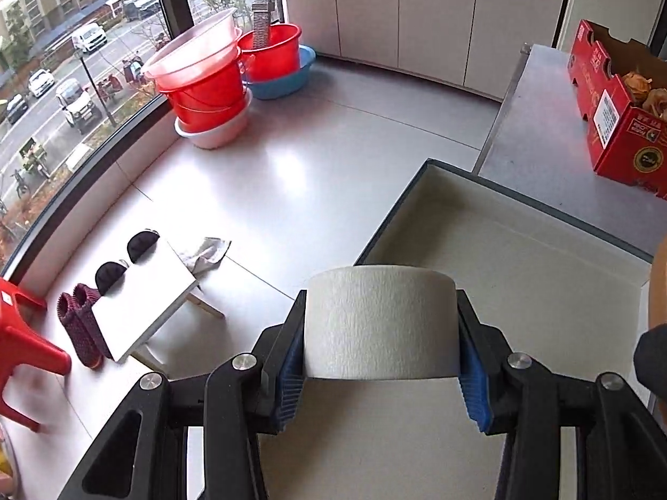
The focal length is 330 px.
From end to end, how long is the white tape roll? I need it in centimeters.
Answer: 4.4
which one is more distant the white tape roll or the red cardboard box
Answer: red cardboard box
